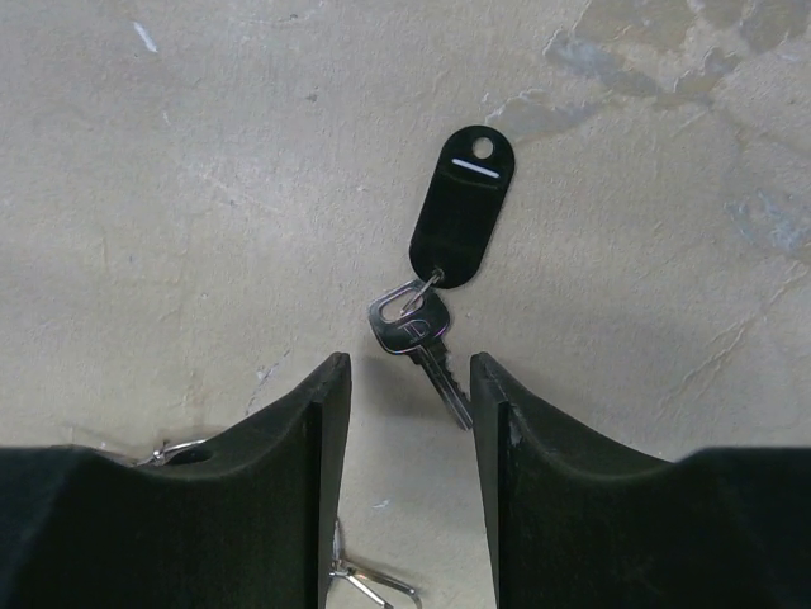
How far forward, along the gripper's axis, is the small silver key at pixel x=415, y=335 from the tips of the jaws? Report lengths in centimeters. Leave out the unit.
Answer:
1.3
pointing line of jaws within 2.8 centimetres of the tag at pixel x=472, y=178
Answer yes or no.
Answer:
no
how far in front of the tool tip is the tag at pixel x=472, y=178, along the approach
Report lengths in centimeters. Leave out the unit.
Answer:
4.1
